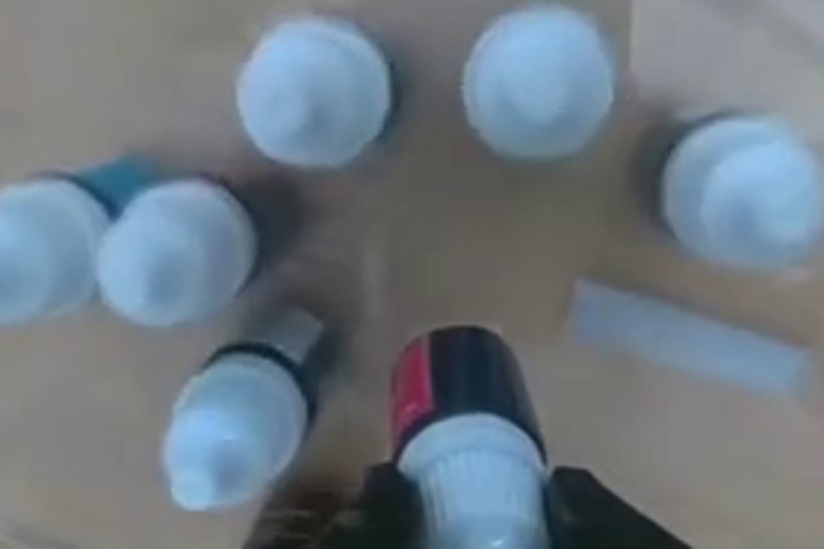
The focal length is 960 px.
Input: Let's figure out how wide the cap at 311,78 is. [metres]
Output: 0.019 metres
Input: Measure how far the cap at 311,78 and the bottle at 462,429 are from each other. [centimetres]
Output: 4.4 centimetres
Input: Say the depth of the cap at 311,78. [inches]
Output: 4.3 inches
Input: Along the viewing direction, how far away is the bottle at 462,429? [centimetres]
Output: 10.7 centimetres
